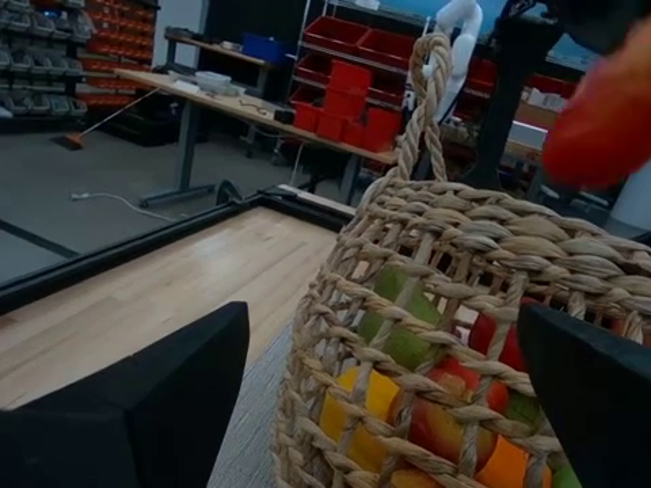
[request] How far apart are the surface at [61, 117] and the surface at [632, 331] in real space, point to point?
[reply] 462 centimeters
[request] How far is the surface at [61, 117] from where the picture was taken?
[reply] 394 centimeters
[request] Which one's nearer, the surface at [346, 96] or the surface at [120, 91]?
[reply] The surface at [346, 96]
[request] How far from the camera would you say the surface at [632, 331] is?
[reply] 16 centimeters
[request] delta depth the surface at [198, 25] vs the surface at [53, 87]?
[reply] 82 centimeters
